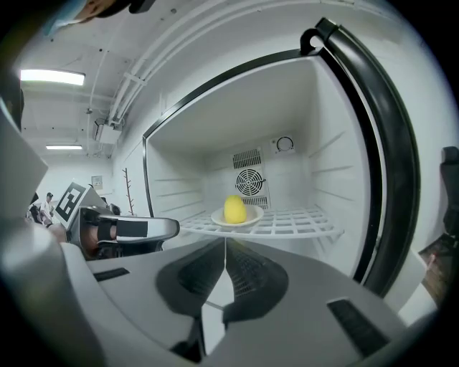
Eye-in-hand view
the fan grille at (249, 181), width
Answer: 7.9 centimeters
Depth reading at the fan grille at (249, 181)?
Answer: 32.2 centimeters
